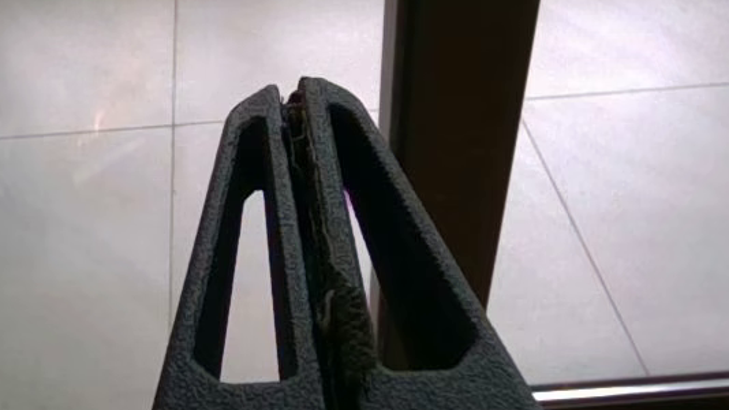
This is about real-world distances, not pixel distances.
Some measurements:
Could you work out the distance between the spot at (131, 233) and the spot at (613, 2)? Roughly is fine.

4 ft

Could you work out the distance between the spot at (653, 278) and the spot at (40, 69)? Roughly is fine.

4 ft

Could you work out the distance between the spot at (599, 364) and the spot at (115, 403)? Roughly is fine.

2 ft

